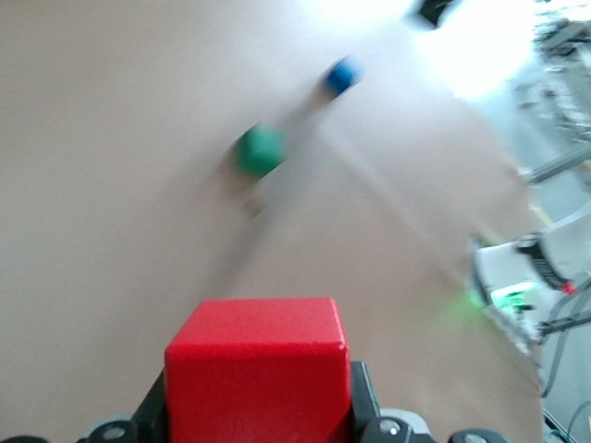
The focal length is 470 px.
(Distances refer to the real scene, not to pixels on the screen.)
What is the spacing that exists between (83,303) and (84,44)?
1.180 ft

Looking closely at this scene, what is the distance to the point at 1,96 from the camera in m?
0.516

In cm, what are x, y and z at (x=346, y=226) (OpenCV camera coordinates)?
(9.0, 0.9, 83.2)

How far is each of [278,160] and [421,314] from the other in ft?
1.290

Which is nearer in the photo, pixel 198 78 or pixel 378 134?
pixel 198 78

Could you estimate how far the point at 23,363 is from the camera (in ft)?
1.379

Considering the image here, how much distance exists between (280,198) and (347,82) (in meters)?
0.367

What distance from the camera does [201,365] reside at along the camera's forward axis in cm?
12.5

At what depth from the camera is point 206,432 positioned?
0.126 metres

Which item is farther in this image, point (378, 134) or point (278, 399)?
point (378, 134)

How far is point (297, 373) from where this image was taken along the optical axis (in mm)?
125

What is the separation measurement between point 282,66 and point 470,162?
2.399 feet

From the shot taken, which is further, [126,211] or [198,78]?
[198,78]

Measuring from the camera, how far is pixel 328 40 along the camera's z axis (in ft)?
3.686

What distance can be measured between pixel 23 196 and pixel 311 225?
0.418 meters

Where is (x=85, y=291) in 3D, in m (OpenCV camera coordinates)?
(-0.215, 0.072, 0.485)

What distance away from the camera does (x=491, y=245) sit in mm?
1220

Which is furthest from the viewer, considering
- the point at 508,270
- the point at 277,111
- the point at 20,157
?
the point at 508,270

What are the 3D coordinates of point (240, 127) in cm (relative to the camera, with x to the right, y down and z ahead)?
(-8.8, -15.3, 76.0)

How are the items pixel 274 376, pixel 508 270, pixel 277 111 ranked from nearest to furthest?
pixel 274 376 → pixel 277 111 → pixel 508 270

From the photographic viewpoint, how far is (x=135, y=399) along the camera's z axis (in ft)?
1.544

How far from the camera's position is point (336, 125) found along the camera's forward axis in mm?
969

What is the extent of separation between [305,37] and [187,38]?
0.366 m
